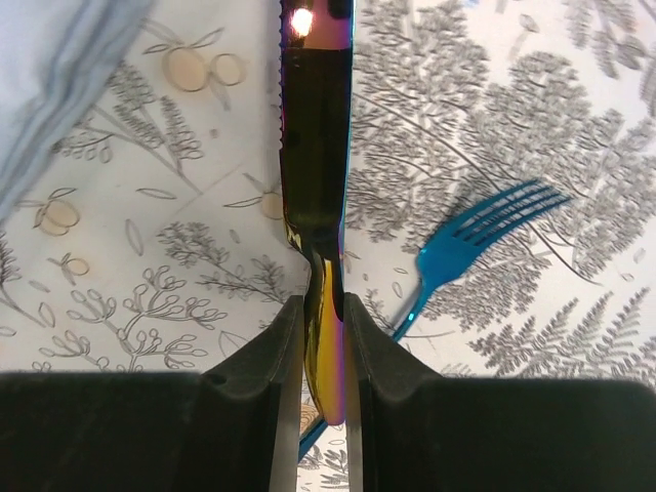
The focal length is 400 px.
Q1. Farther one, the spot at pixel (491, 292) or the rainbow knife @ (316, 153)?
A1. spot at pixel (491, 292)

